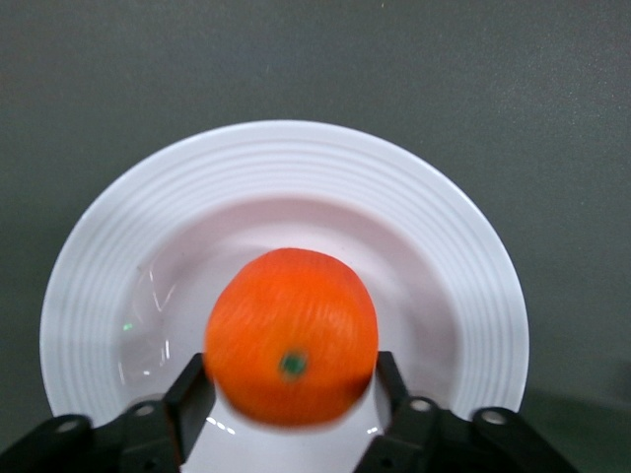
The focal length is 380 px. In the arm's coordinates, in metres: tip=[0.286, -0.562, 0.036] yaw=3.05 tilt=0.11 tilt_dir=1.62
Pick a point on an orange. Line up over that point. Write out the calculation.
Orange: pixel (290, 337)
Where the gripper would land: (297, 344)
Error right in the image ≈ 0.001 m
Error up in the image ≈ 0.040 m
Image right, in the arm's axes = (cos(yaw), sin(yaw)) = (cos(3.05), sin(3.05)) = (-0.996, 0.091)
Image up, in the arm's axes = (-sin(yaw), cos(yaw)) = (-0.091, -0.996)
Move = error right · image right + error up · image up = 0.001 · (-0.996, 0.091) + 0.040 · (-0.091, -0.996) = (-0.005, -0.040) m
New position = tip + move = (0.286, -0.562) + (-0.005, -0.040) = (0.281, -0.602) m
Length of the move = √((-0.005)² + (-0.040)²) = 0.040 m
Lined up before moving (within 0.02 m)? 0.040 ≥ 0.02, so no
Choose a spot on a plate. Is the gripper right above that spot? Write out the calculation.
Plate: pixel (148, 260)
Where the gripper would land: (297, 344)
Error right in the image ≈ -0.067 m
Error up in the image ≈ 0.051 m
Image right, in the arm's axes = (cos(yaw), sin(yaw)) = (cos(3.05), sin(3.05)) = (-0.996, 0.091)
Image up, in the arm's axes = (-sin(yaw), cos(yaw)) = (-0.091, -0.996)
Move = error right · image right + error up · image up = -0.067 · (-0.996, 0.091) + 0.051 · (-0.091, -0.996) = (0.062, -0.057) m
New position = tip + move = (0.286, -0.562) + (0.062, -0.057) = (0.348, -0.619) m
Length of the move = √(0.062² + (-0.057)²) = 0.084 m
Lined up (within 0.02 m)? 0.084 ≥ 0.02, so no
